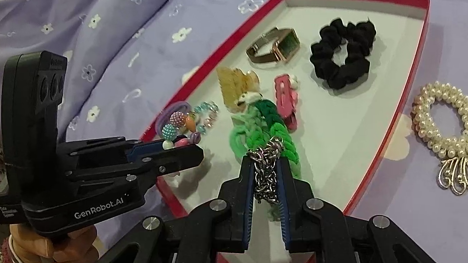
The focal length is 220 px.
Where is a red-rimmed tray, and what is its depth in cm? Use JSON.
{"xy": [383, 63], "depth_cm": 17.0}
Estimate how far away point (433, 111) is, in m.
0.12
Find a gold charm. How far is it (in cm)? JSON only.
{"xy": [451, 132], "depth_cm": 10.9}
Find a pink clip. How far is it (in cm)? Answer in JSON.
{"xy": [287, 93], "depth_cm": 18.4}
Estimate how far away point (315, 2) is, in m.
0.27
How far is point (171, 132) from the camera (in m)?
0.18
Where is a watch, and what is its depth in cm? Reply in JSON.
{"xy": [276, 48], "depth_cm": 21.7}
